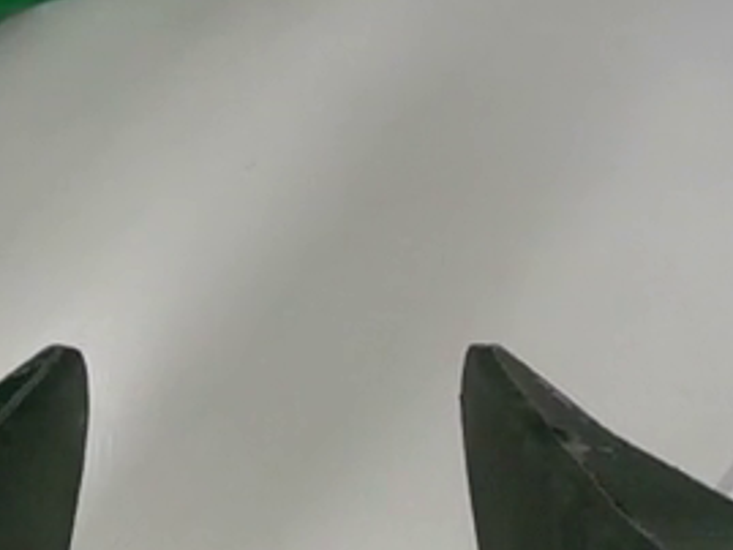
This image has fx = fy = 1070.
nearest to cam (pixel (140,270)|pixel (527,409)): pixel (527,409)
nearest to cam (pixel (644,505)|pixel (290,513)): pixel (644,505)
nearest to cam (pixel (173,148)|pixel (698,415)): pixel (698,415)
